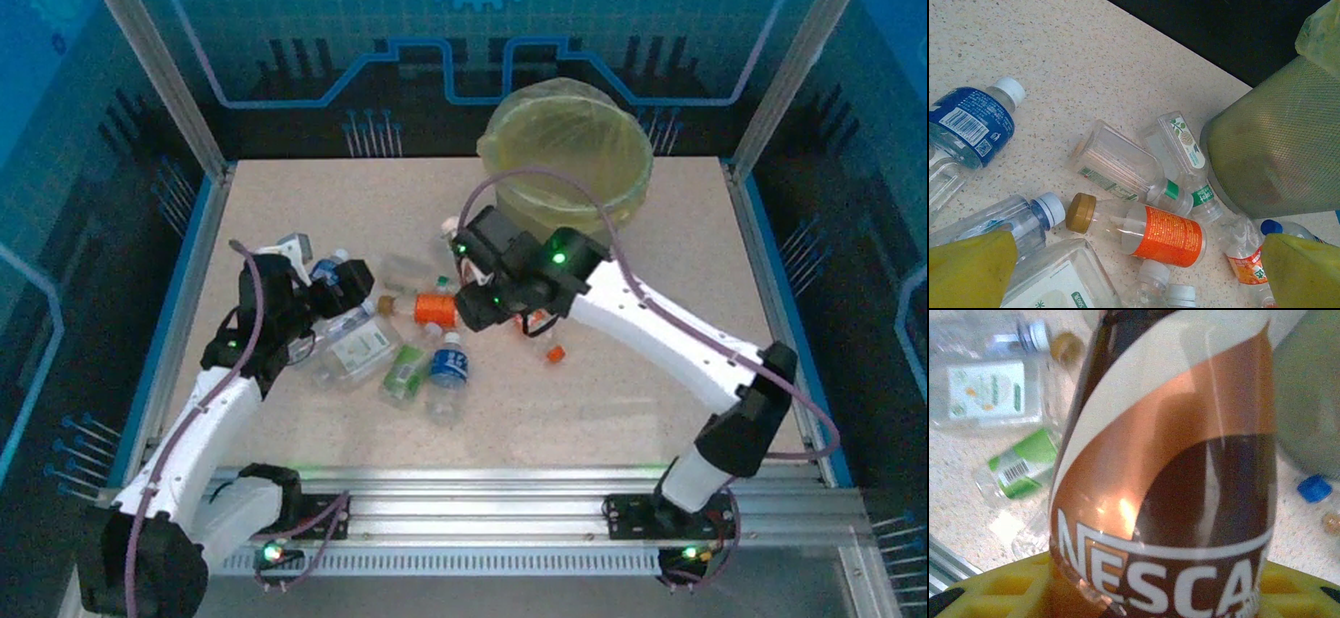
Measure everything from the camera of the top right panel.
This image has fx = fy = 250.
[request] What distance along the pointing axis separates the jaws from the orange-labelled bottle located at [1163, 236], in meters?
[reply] 0.129 m
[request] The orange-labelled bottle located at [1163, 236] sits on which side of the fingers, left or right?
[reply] Right
